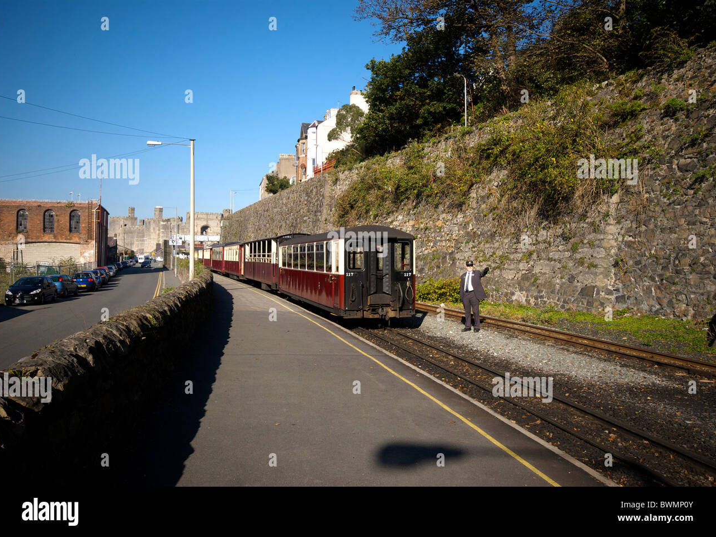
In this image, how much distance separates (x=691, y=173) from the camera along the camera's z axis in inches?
518

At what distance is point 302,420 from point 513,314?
11.4m

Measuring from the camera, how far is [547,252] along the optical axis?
56.9 feet

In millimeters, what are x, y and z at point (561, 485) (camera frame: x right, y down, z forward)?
(2098, 2231, 4675)

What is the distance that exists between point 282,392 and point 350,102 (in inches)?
2096

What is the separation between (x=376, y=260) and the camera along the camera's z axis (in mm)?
14337

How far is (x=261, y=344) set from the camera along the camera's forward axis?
1201 centimetres

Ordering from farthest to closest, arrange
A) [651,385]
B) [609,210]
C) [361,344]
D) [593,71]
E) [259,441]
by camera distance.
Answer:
[593,71]
[609,210]
[361,344]
[651,385]
[259,441]

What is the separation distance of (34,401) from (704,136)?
1626cm

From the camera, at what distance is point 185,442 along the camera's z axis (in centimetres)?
562

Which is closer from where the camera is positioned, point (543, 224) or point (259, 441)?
point (259, 441)

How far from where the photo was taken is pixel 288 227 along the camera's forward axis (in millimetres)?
48427

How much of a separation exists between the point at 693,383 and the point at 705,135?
28.1 ft

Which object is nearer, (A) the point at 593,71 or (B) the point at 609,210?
(B) the point at 609,210

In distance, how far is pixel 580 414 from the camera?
22.8 feet

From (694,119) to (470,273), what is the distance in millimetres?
7916

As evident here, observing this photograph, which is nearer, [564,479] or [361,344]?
[564,479]

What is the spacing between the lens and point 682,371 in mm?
8829

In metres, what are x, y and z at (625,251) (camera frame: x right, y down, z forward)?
(8.65, -0.53, 14.68)

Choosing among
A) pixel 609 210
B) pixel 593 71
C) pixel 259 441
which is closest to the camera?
pixel 259 441

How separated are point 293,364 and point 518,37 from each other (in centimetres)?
2132

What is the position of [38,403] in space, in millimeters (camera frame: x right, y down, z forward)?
(-2527, 1070, 3590)

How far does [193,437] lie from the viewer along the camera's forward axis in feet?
19.0
